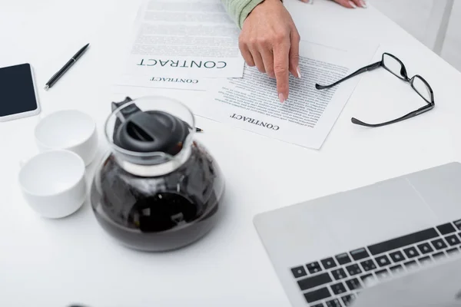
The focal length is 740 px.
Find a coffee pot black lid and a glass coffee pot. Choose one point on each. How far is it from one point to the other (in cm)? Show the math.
Coffee pot black lid: at (148, 130), depth ≈ 77.5 cm
Glass coffee pot: at (155, 176), depth ≈ 79.3 cm
Offset in the image plane ≈ 5.0 cm
Depth offset = 79.3 - 77.5 = 1.8 cm
Straight-line distance = sqrt(offset in the image plane^2 + depth offset^2) = sqrt(5.0^2 + 1.8^2) = 5.3 cm
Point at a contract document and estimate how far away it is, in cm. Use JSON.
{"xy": [302, 99], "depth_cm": 104.6}
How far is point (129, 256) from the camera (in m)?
0.829
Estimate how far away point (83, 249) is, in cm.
83.6
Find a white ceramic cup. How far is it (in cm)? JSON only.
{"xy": [54, 183], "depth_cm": 87.1}
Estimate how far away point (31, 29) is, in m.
1.182
